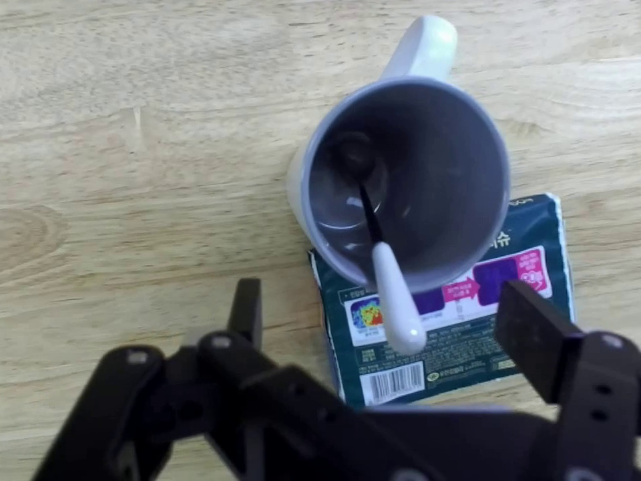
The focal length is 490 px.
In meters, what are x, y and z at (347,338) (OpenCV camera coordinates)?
(0.016, 0.060, 0.302)

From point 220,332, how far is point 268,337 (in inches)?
8.13

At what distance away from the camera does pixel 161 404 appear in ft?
0.353

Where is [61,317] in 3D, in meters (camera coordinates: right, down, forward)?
(-0.162, 0.048, 0.297)

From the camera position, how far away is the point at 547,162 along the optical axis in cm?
33.8

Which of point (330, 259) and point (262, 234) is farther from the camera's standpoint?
point (262, 234)

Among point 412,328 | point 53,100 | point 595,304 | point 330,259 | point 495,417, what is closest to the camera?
point 495,417

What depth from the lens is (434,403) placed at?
349mm

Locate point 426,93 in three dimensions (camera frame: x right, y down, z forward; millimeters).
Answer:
(41, -58, 196)

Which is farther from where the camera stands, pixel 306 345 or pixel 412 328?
pixel 306 345

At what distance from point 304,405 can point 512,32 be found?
0.311 metres

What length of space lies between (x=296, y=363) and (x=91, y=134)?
19.4 centimetres

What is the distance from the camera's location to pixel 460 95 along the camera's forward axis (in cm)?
18.9

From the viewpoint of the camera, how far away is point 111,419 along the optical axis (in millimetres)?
88

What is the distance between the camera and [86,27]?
279mm

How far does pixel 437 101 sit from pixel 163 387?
0.153m

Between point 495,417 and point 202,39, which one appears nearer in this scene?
point 495,417

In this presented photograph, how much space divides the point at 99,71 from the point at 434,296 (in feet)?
0.791

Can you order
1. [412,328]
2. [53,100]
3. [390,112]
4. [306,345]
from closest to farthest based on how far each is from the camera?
[412,328]
[390,112]
[53,100]
[306,345]

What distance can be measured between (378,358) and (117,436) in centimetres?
23.5

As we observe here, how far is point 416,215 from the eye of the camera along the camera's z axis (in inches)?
10.24

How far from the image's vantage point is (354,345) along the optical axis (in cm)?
30.3

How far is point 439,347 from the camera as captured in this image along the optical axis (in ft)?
1.012
